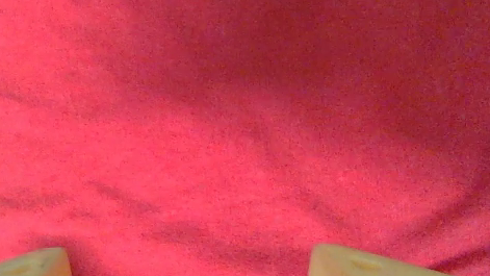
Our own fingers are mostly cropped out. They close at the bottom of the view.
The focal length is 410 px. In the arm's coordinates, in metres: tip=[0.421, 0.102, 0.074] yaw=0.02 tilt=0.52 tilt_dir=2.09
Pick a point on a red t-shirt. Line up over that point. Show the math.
Red t-shirt: pixel (182, 69)
Going straight down, the gripper lands at: (230, 209)
Gap right in the picture: about -0.016 m
Gap up in the picture: about 0.052 m
Picture right, in the arm's axes = (cos(yaw), sin(yaw)) = (cos(0.02), sin(0.02)) = (1.000, 0.020)
Picture up, in the arm's axes = (-sin(yaw), cos(yaw)) = (-0.020, 1.000)
Move = gap right * picture right + gap up * picture up = -0.016 * (1.000, 0.020) + 0.052 * (-0.020, 1.000) = (-0.017, 0.052) m
Goal = tip + move = (0.421, 0.102) + (-0.017, 0.052) = (0.404, 0.154) m
Distance to move = sqrt((-0.017)^2 + 0.052^2) = 0.055 m
Lined up before moving (within 0.02 m)? 0.055 >= 0.02, so no
